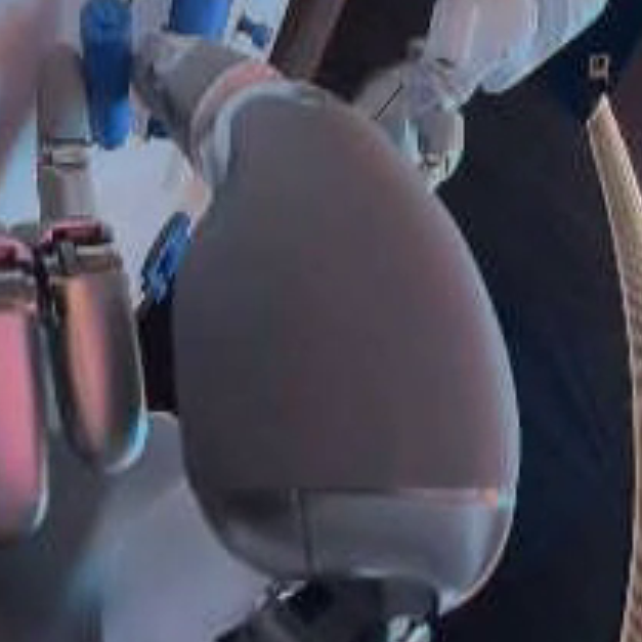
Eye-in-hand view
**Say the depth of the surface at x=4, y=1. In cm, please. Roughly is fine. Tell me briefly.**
Estimated at 7 centimeters.

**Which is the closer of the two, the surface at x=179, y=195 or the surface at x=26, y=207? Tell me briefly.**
The surface at x=26, y=207 sits closer.

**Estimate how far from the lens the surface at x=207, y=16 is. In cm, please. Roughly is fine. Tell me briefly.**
12 centimeters or so.

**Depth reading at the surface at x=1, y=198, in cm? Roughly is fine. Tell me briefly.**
Close to 11 centimeters.

